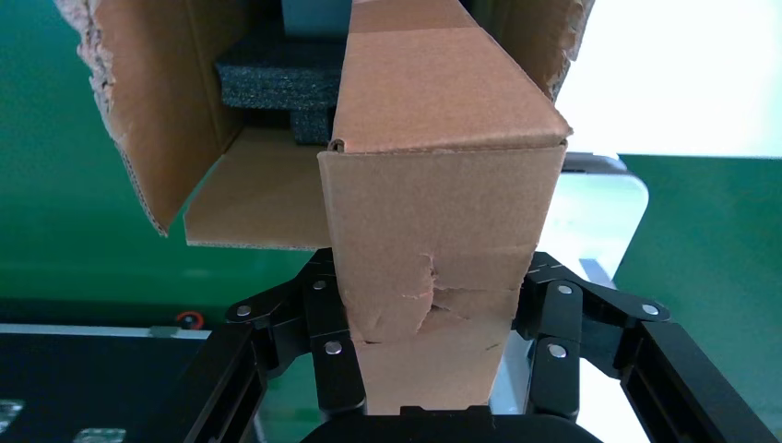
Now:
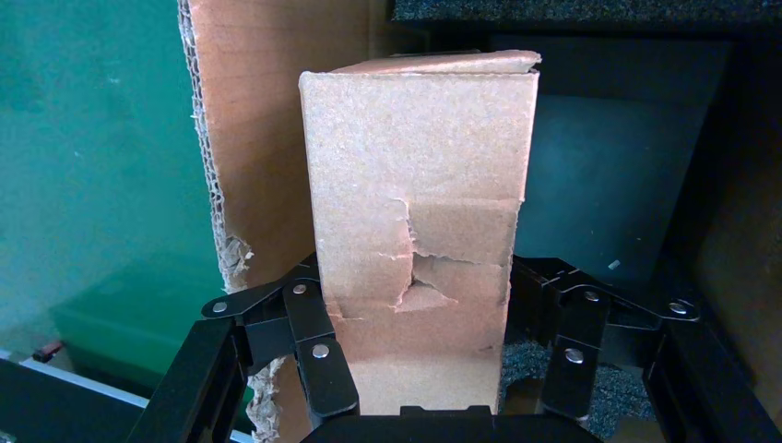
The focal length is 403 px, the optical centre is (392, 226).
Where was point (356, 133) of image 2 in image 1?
moved
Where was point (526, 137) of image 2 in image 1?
moved
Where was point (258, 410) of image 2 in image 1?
[89, 49]
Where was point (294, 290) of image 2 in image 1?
on the gripper
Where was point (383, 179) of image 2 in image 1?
moved
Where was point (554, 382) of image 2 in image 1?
on the gripper
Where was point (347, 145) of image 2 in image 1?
moved
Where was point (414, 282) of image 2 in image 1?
moved
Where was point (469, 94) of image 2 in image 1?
moved
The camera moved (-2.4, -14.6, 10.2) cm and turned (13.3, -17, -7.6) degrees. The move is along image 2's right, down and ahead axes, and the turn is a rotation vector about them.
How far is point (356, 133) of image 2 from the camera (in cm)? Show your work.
Same point in image 1: it moved, so can't triangulate
Depth by eye ≈ 10.2 cm
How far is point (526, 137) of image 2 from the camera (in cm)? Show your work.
Same point in image 1: it moved, so can't triangulate
Depth by eye ≈ 9.9 cm
